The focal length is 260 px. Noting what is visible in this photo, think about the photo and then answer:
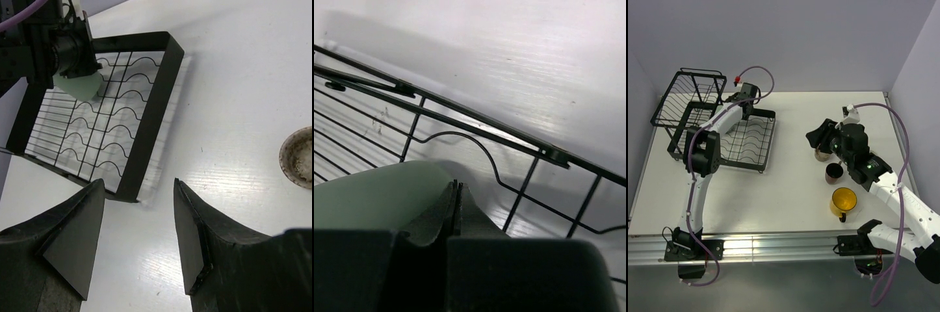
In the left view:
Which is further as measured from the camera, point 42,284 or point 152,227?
point 152,227

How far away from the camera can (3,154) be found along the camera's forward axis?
752 millimetres

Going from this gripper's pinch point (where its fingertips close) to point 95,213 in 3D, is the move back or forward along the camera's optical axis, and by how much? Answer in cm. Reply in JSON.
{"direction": "back", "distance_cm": 2.4}

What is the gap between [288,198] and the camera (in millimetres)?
322

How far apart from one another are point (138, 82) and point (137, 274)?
13.35 inches

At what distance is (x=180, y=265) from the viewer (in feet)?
1.235

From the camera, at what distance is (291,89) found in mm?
351

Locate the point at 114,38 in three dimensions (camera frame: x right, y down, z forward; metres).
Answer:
(-0.081, -0.229, 0.492)

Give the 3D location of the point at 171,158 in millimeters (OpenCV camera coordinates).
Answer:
(26, 4, 429)

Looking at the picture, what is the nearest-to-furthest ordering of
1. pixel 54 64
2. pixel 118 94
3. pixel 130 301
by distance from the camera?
pixel 54 64 < pixel 130 301 < pixel 118 94

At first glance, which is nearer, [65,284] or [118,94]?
[65,284]

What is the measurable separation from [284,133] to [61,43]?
0.327 m

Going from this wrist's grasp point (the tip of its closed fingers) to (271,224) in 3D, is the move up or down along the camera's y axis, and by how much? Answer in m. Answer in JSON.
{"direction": "down", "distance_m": 0.069}

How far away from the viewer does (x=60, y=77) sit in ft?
1.497

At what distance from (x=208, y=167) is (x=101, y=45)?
0.349 meters

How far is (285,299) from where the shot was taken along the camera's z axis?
0.118ft

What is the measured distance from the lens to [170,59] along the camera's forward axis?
41.6cm

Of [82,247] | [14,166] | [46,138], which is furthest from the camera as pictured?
[14,166]

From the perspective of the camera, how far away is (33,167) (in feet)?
2.145

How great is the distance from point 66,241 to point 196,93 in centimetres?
38.8

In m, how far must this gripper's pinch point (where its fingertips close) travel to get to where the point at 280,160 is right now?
0.220

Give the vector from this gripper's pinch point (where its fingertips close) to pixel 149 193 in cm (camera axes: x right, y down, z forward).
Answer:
(-0.1, 4.6, 28.8)

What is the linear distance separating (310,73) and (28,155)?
0.610 metres

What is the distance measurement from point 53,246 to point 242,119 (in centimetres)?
35.3

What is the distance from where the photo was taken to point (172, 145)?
434mm

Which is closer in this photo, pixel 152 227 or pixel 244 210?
pixel 244 210

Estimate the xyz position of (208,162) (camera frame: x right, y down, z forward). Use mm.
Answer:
(79, 10, 392)
